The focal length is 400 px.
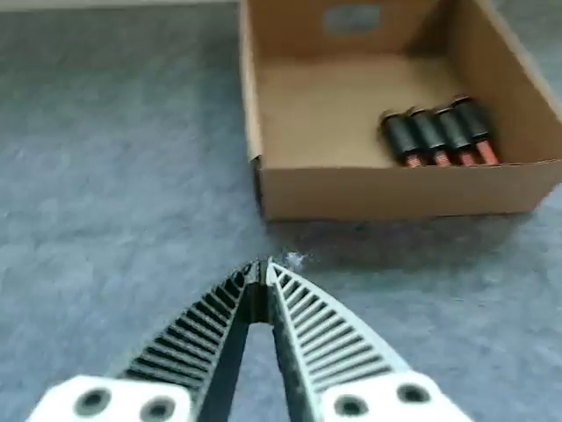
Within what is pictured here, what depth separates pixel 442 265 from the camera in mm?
244

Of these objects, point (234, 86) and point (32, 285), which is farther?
point (234, 86)

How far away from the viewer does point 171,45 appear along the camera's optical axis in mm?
365

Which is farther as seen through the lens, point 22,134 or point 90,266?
point 22,134

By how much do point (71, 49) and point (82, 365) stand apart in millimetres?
288

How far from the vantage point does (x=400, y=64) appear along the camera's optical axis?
1.096 feet

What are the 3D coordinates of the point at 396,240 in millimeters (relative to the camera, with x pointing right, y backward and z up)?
(74, -254, -19)

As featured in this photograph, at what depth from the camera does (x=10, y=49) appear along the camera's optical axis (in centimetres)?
36.7

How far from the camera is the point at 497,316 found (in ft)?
0.74

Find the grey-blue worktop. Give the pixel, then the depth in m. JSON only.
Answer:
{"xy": [105, 131], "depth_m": 0.310}

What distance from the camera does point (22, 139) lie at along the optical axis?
30.7 cm

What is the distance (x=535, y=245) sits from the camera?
0.25 meters

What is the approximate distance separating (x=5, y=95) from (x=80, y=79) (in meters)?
0.06

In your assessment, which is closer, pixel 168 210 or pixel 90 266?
pixel 90 266

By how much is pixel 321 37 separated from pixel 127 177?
19.7 centimetres

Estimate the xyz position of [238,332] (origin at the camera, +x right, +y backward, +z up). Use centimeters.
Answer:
(-1.1, -10.6, -3.3)

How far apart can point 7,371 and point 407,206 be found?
0.807 feet

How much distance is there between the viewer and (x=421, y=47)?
1.129ft
